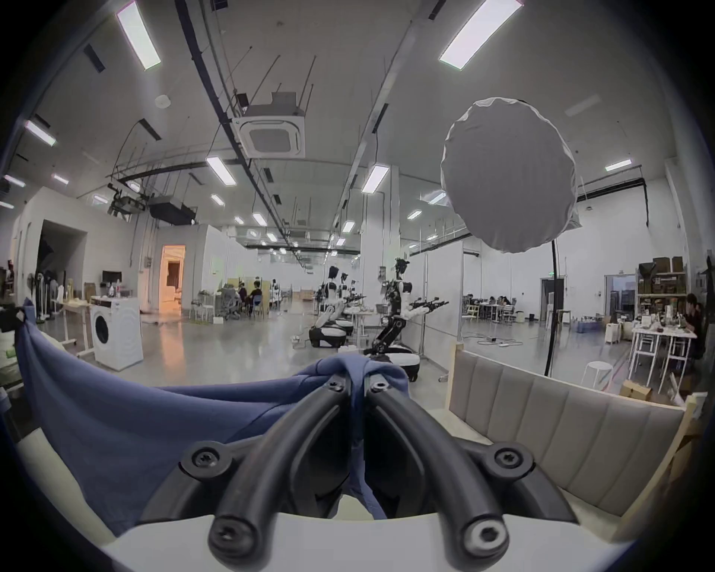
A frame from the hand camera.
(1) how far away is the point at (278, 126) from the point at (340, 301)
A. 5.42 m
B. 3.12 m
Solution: B.
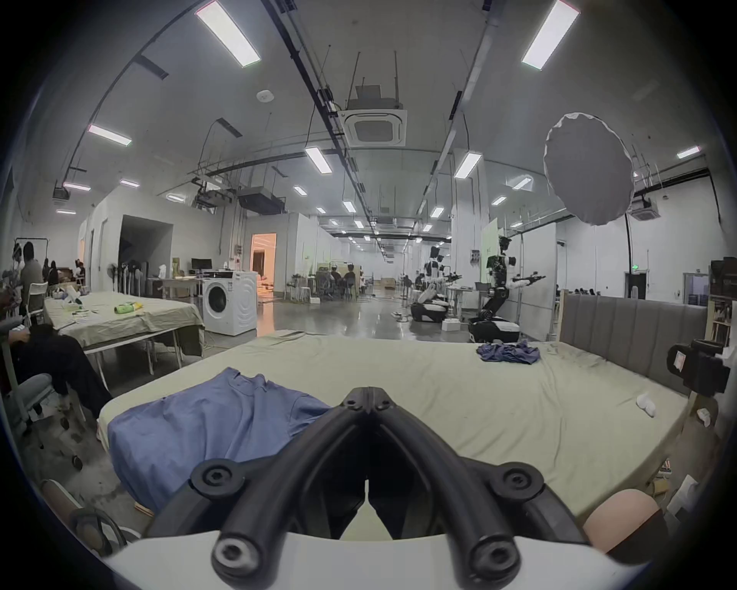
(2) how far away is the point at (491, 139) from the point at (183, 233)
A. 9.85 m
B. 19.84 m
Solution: A.
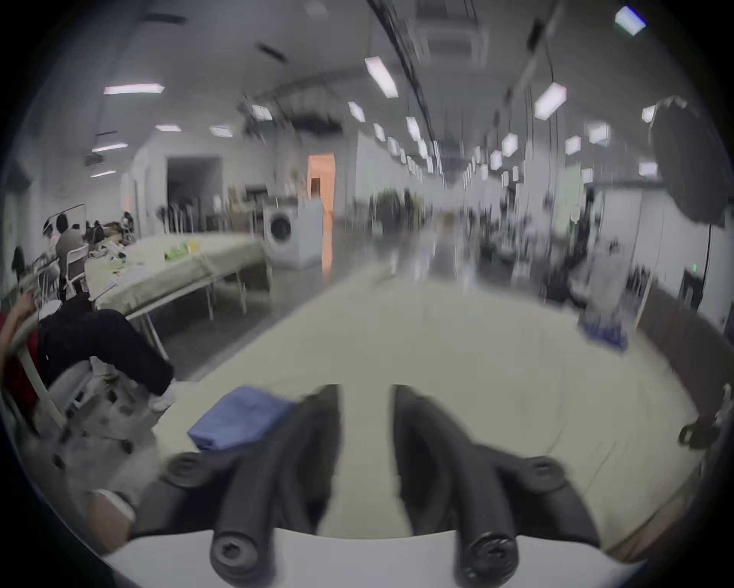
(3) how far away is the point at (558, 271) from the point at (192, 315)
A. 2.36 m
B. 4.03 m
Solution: B.
